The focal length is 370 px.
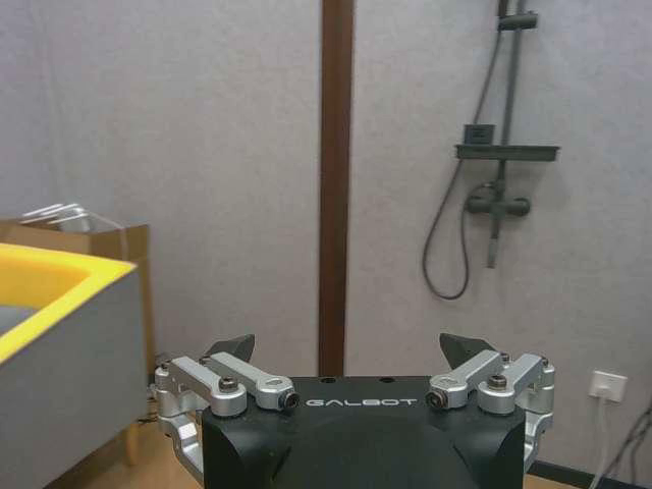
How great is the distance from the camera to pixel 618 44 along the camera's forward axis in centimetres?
98.2

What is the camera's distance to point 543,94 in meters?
1.055

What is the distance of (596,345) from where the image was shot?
1.132m

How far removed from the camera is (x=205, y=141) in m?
1.431

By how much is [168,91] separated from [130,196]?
475mm

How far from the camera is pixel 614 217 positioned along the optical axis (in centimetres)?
105.3

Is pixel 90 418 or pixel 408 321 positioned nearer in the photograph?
pixel 90 418

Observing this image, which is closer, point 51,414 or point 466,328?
point 51,414

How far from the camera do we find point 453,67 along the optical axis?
111.5 cm

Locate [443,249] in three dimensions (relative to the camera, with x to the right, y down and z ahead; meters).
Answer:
(0.421, 0.026, 1.234)

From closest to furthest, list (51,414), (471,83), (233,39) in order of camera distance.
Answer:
(51,414)
(471,83)
(233,39)

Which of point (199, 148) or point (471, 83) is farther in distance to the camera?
point (199, 148)

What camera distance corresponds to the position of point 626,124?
1.007 meters

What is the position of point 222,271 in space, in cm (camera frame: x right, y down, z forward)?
(-39.2, 12.4, 152.4)

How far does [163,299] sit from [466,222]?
4.259 feet

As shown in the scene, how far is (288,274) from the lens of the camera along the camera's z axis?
1.431 metres

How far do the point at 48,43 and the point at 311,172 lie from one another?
4.241ft

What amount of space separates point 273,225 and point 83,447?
2.879 ft

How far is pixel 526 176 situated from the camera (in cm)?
110.9

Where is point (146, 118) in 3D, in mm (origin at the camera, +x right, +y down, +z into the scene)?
(-695, -498, 1490)

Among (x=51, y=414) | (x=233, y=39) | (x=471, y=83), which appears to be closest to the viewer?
(x=51, y=414)

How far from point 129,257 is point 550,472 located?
69.26 inches

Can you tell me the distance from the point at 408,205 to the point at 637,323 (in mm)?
753
